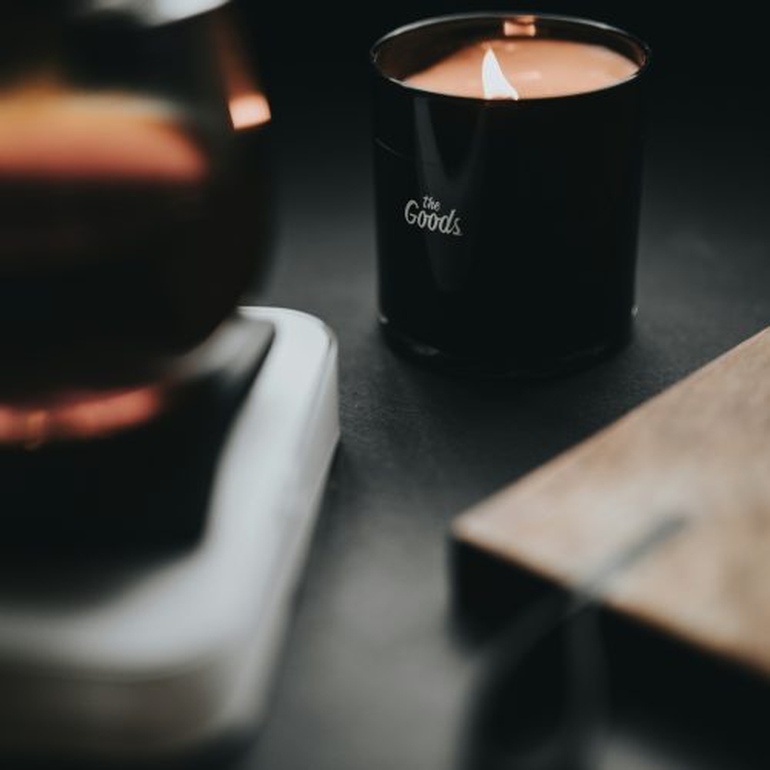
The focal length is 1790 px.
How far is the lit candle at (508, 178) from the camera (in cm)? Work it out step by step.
Endpoints: (508, 13), (508, 374)
True span ≈ 10.6 cm
Span in the image = 374 − 13 = 361 px
Distance = focal length × true span / span in the image = 1790 × 10.6 / 361 = 52.6 cm
